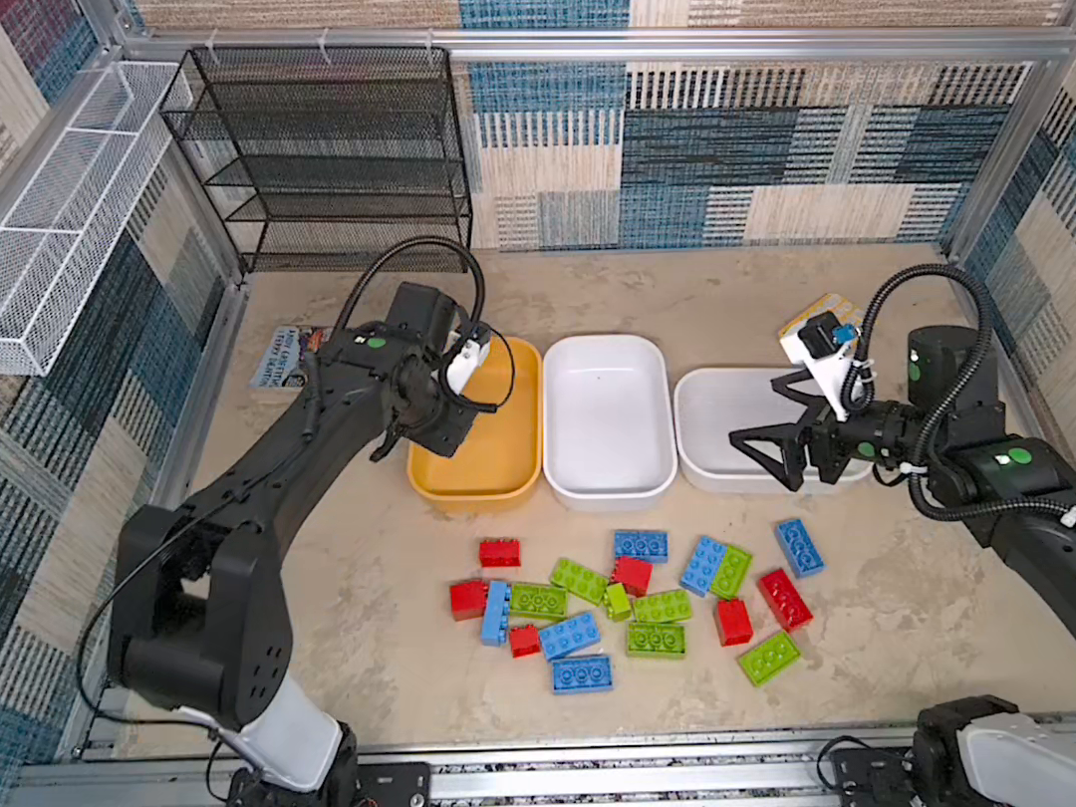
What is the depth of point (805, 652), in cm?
83.7
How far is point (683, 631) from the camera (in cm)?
84.0
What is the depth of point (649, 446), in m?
0.999
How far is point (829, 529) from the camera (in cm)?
92.3
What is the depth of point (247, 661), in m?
0.454
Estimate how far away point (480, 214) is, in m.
1.215
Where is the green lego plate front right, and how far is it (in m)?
(772, 657), 0.830 m
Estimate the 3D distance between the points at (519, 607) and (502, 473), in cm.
17.4
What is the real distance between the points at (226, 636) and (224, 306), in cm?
89.7
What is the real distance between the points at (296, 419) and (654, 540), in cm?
50.0
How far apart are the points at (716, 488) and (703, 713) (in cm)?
25.7
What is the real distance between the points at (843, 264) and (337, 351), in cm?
90.5
